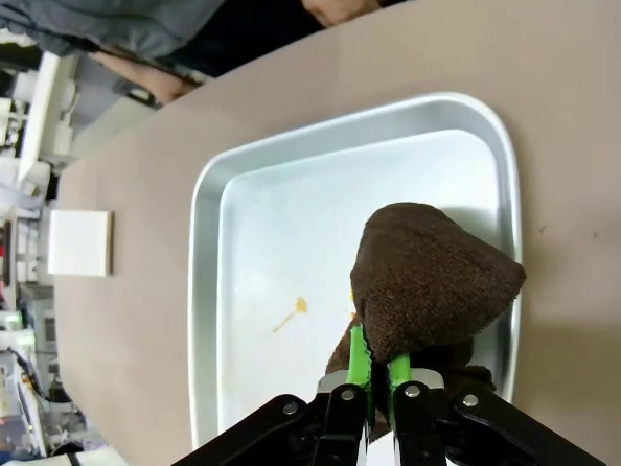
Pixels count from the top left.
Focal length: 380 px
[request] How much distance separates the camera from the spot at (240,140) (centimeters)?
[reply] 36.8
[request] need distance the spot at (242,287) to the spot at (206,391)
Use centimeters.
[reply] 11.8
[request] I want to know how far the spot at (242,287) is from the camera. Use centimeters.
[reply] 34.7
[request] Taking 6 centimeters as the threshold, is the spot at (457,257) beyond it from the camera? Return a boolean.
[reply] True
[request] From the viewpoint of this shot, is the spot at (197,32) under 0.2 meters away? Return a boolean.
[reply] False
